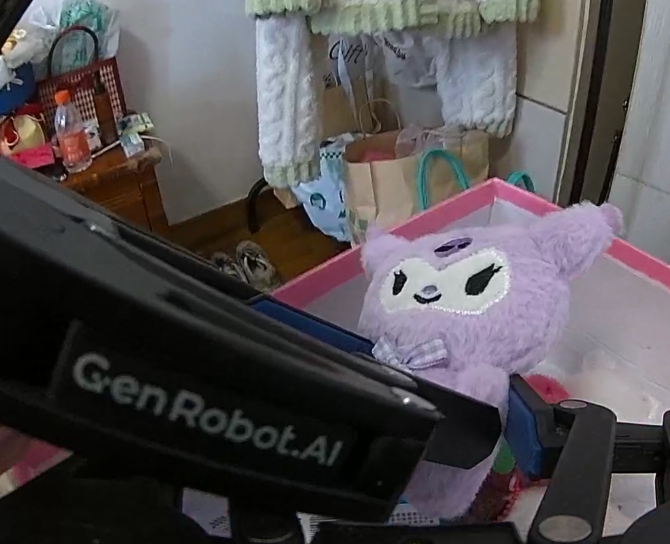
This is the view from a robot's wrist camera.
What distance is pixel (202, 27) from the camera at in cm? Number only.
121.7
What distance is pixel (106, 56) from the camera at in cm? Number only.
105.0
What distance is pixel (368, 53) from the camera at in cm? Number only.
133.3
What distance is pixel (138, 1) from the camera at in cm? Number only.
108.3
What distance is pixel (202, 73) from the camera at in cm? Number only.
128.9
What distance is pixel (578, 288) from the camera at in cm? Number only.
25.8
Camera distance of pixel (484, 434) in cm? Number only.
12.0
